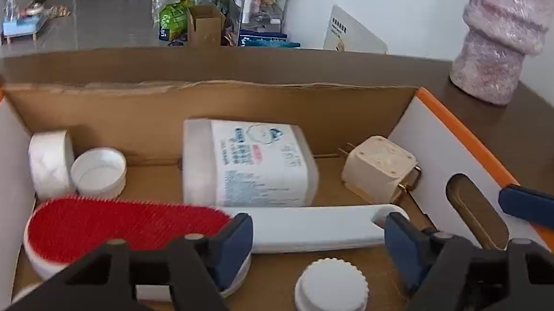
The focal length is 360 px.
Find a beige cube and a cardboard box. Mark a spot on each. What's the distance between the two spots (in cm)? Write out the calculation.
Beige cube: at (379, 167), depth ~ 25.0 cm
Cardboard box: at (207, 100), depth ~ 23.0 cm
Gap across the image ~ 12.6 cm
Depth gap = 25.0 - 23.0 = 2.0 cm
Straight-line distance = sqrt(gap across the image**2 + depth gap**2) = sqrt(12.6**2 + 2.0**2) = 12.8 cm
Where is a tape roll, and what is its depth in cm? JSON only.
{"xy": [51, 164], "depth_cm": 17.0}
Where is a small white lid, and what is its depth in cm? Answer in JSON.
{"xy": [99, 172], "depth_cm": 20.2}
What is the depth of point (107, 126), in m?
0.21
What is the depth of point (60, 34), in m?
2.05
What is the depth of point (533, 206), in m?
0.17
